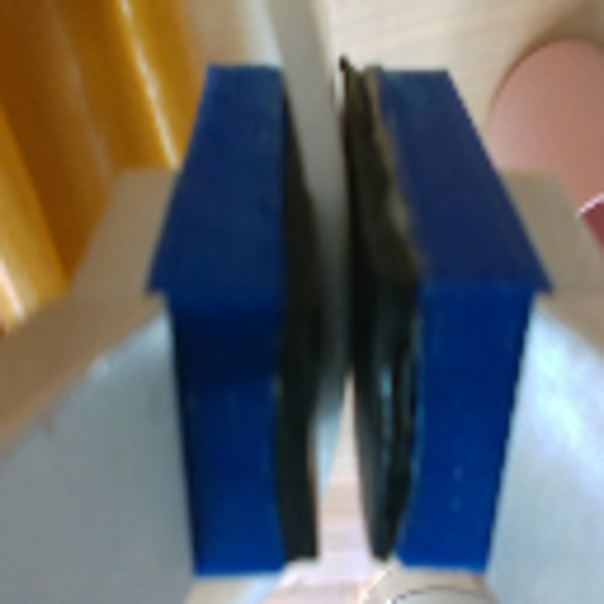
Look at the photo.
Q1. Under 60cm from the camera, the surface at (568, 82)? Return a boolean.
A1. true

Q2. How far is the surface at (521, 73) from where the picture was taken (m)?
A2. approx. 0.296m

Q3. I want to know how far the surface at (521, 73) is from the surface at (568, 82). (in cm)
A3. approx. 2.8cm

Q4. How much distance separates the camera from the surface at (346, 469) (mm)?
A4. approx. 453mm

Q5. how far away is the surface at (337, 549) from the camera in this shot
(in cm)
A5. approx. 50.7cm

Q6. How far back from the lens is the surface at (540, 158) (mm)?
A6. approx. 261mm

